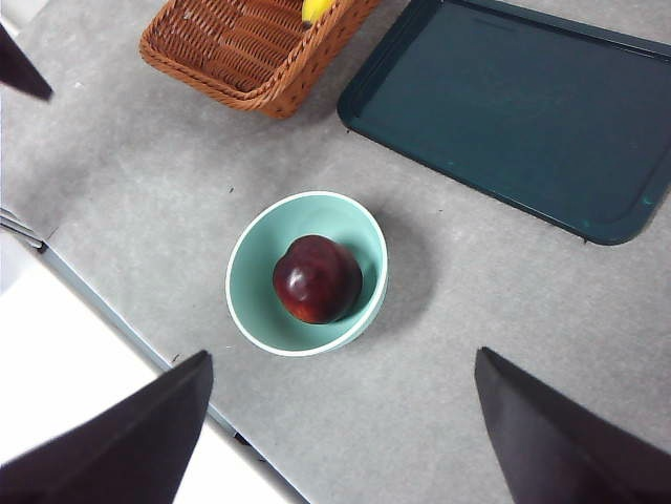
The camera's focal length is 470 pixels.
Query: What's the depth of the teal bowl at (253, 316) in this frame (m)?
Result: ~0.32 metres
Query: Determine whether the point at (553, 146) is located at a distance greater than 0.21 metres from the camera. Write 1 for yes and 0 for no.
Result: 1
Query: Please tell me the depth of the point at (217, 165) as seen from the camera. Answer in m.
Result: ~0.46 metres
Query: Which sits further from the lens, the point at (37, 109) or the point at (327, 329)?
Result: The point at (37, 109)
Query: Which is nearer in depth, the point at (330, 293) or the point at (43, 149)?
Result: The point at (330, 293)
Query: depth of the point at (72, 166)
Answer in m.
Result: ~0.53 metres
